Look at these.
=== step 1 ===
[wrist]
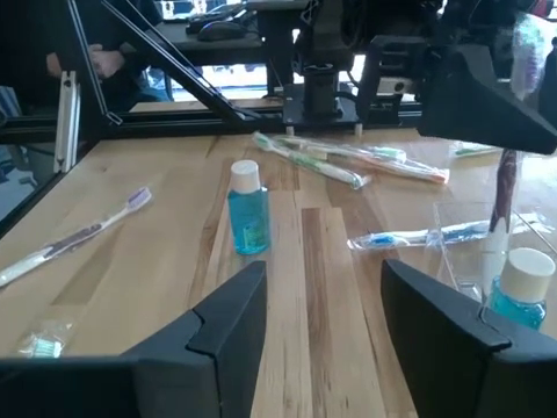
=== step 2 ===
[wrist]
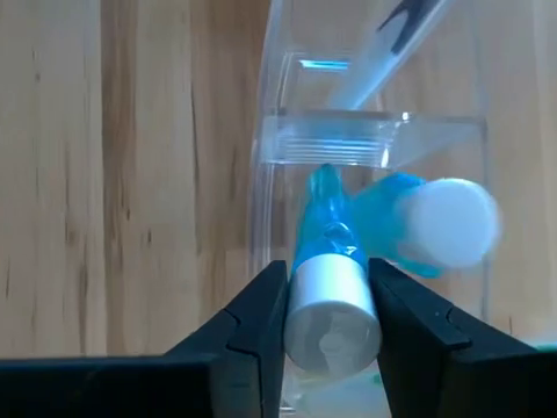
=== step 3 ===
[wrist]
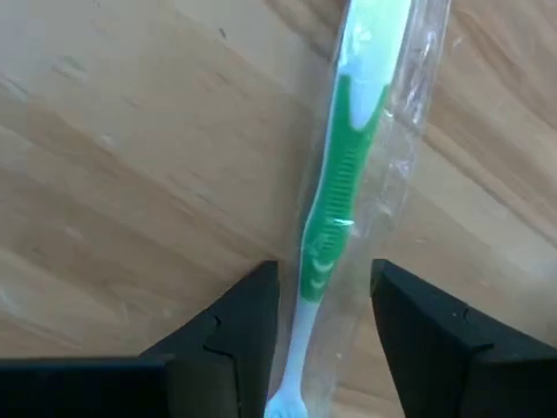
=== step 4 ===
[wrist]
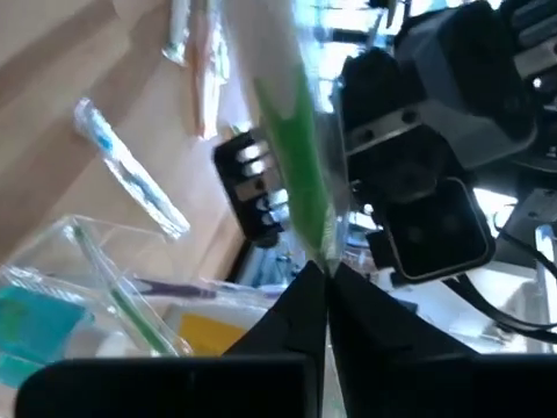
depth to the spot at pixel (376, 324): 2.6 in
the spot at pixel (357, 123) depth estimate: 6.2 in
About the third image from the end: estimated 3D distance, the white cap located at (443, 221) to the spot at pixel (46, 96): 7.3 in
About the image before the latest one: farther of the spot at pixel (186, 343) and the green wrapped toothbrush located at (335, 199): the green wrapped toothbrush located at (335, 199)
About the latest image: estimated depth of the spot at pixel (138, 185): 13.2 in
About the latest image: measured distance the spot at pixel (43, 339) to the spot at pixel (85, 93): 6.5 in
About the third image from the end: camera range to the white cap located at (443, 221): 3.4 in
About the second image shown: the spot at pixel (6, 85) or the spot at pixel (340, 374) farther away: the spot at pixel (6, 85)
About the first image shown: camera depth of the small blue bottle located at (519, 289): 7.4 in
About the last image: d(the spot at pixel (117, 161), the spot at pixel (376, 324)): 11.2 in
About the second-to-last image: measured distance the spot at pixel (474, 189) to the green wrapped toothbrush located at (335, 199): 1.6 in
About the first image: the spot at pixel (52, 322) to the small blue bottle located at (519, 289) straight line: 12.6 in
